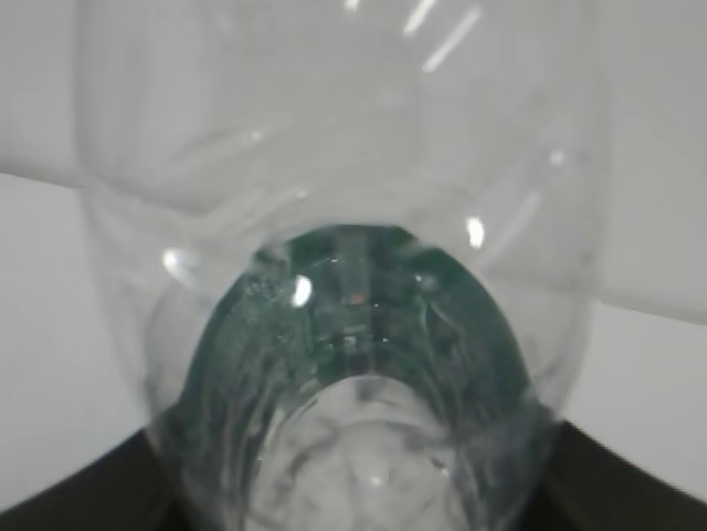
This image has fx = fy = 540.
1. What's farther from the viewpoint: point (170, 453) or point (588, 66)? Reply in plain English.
It would be point (588, 66).
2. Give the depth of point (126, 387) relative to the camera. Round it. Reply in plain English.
Maybe 41 cm.
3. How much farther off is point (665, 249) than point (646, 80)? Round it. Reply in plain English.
8 cm, approximately.
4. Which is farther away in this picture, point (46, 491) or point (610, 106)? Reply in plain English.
Point (610, 106) is further away.
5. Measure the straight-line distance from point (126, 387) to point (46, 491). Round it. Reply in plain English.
Roughly 38 cm in a straight line.
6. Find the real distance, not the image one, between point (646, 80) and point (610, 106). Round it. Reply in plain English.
The distance is about 3 cm.
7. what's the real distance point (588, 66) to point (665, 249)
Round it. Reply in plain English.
They're about 18 cm apart.
